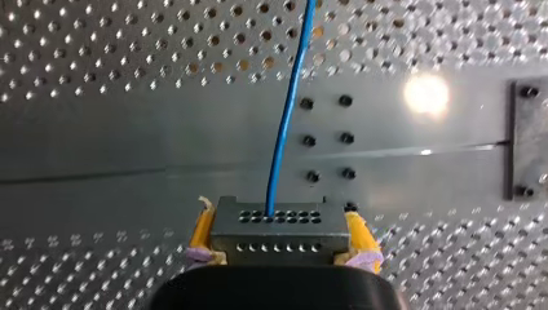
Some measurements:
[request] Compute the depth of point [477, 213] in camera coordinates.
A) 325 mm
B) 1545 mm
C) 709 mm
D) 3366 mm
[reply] A) 325 mm
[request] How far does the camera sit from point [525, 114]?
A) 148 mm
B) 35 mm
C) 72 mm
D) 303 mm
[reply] D) 303 mm
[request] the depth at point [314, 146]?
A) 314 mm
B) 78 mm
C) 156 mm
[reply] A) 314 mm
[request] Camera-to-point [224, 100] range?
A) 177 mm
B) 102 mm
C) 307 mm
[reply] C) 307 mm
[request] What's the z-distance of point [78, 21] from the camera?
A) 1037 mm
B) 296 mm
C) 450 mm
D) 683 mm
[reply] B) 296 mm
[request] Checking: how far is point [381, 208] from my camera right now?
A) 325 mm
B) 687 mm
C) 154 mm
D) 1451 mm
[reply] A) 325 mm
